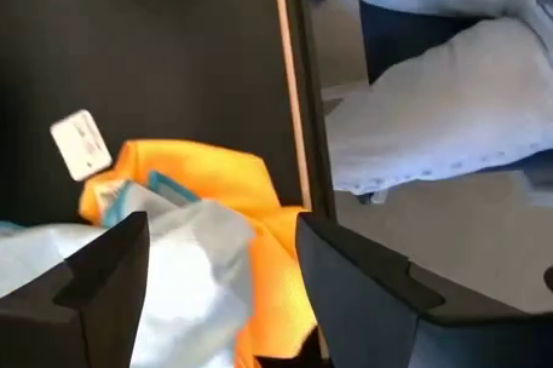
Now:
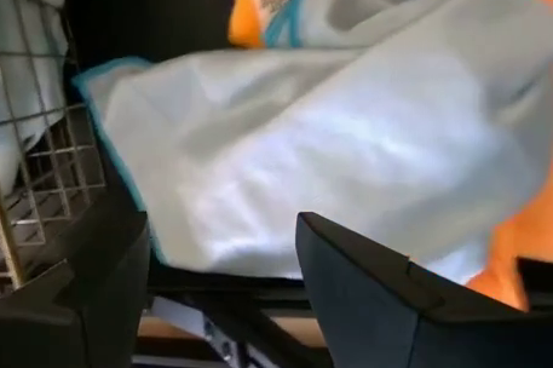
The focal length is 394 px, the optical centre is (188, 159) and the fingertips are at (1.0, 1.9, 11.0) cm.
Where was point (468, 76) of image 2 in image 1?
[205, 257]
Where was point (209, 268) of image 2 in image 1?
out of view
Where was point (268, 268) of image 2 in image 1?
out of view
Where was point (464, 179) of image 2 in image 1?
[209, 313]
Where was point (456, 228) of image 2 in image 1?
[212, 343]
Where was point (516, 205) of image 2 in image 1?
[239, 326]
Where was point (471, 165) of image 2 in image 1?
[212, 305]
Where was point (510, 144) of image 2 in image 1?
[229, 292]
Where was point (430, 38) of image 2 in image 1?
[188, 235]
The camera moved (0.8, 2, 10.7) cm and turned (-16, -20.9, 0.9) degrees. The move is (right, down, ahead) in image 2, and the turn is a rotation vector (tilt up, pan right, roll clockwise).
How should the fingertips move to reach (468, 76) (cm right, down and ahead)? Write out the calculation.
Same point in image 1: (205, 257)
Lens distortion: small
Corrected for the turn = (205, 257) rotated by (16, 20.9, -0.9) degrees = (357, 146)
Parallax in x = 357 - 468 = -111 px
Pixels from centre = 357 - 188 = 169 px
Depth = (focal length · move right - pixels from centre · move ahead) / parallax = (394 · 0.8 - 169 · 10.7) / (-111) = (315.2 - 1808.3) / (-111) = -1493.1 / (-111) = 13.5 cm
Right of the camera ≈ 9.8 cm
Down from the camera ≈ -2.9 cm
Offset = (right, down, depth) - fingertips = (9.8, -2.9, 13.5) - (1.0, 1.9, 11.0) = (8.8, -4.8, 2.5) cm
Between the fingers? no
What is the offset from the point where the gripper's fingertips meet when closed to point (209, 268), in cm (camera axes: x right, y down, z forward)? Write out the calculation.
Same point in image 1: out of view, so can't triangulate
Depth by eye ≈ 23.7 cm
Right of the camera = (x - centre x) · depth / focal length = (209 - 188) · 23.7 / 394 = 1.3 cm
Down from the camera = (y - centre y) · depth / focal length = (268 - 159) · 23.7 / 394 = 6.6 cm
Offset = (right, down, depth) - fingertips = (1.3, 6.6, 23.7) - (1.0, 1.9, 11.0) = (0.3, 4.7, 12.7) cm
Between the fingers? no
